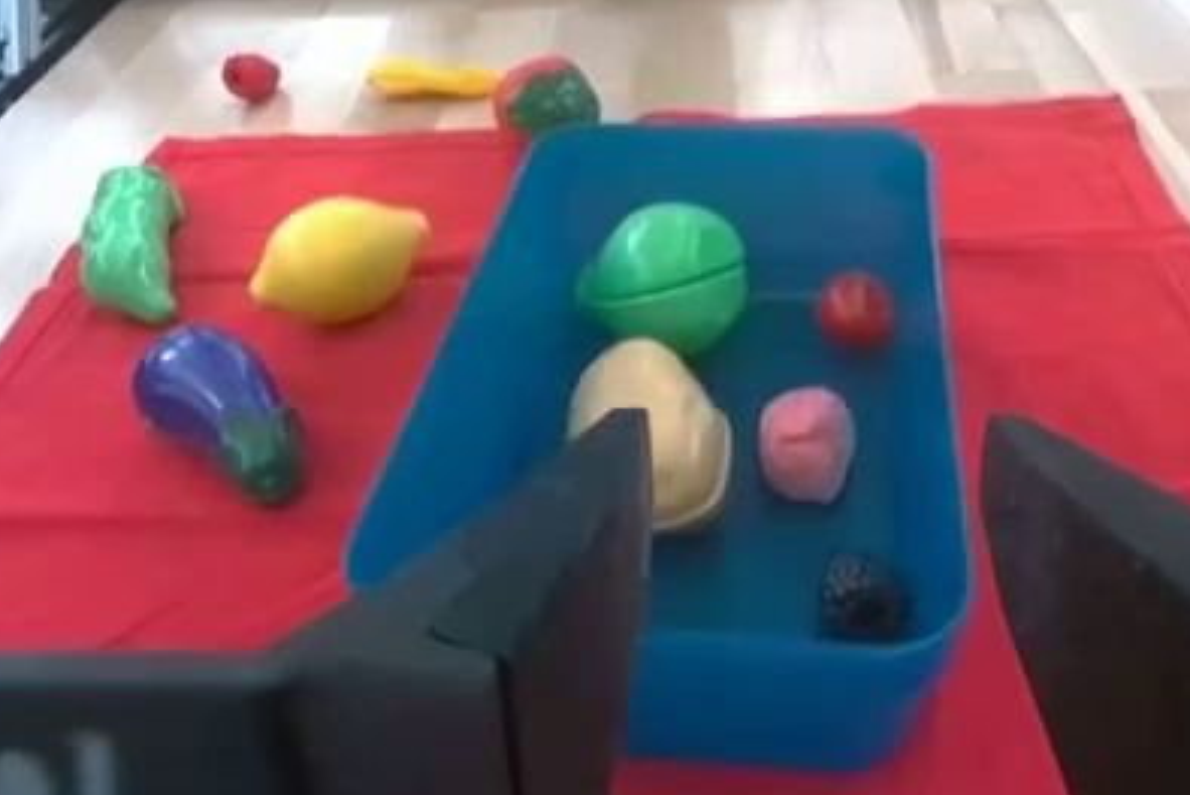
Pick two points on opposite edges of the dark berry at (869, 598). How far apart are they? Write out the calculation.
Physical size ≈ 2.0 cm
Endpoints: (823, 598), (904, 598)
Size in the image = 904 - 823 = 81 px
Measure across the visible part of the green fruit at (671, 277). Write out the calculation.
Physical size ≈ 4.7 cm
Endpoints: (614, 234), (732, 323)
Size in the image = √((732 - 614)² + (323 - 234)²) = 148 px
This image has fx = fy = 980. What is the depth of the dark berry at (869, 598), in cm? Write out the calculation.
Depth = focal length · physical size / size in the image = 980 · 2.0 / 81 = 24.2 cm
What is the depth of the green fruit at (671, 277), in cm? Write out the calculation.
Depth = focal length · physical size / size in the image = 980 · 4.7 / 148 = 31.1 cm
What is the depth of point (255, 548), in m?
0.280
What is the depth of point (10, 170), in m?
0.449
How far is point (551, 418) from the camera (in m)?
0.308
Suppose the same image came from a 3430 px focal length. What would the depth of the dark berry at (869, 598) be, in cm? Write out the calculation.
Depth = focal length · physical size / size in the image = 3430 · 2.0 / 81 = 84.7 cm
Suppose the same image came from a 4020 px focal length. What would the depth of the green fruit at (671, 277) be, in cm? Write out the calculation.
Depth = focal length · physical size / size in the image = 4020 · 4.7 / 148 = 127.7 cm
